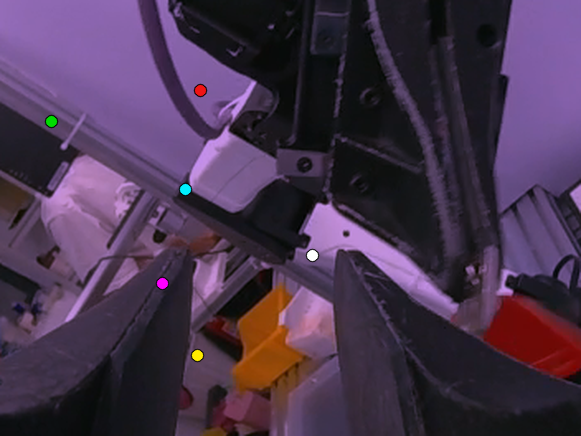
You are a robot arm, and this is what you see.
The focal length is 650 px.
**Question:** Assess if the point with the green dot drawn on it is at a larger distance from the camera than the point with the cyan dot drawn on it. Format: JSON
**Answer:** {"value": true}

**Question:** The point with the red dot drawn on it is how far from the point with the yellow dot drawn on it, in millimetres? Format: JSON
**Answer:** {"value_mm": 2248}

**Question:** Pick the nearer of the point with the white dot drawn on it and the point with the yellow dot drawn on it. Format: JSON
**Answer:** {"value": "point with the white dot drawn on it"}

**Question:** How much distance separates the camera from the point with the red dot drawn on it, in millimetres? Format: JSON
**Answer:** {"value_mm": 796}

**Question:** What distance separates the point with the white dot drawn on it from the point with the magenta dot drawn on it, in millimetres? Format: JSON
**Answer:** {"value_mm": 504}

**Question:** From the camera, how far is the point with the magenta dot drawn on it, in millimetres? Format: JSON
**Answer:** {"value_mm": 116}

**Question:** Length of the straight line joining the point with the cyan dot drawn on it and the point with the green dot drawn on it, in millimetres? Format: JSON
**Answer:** {"value_mm": 315}

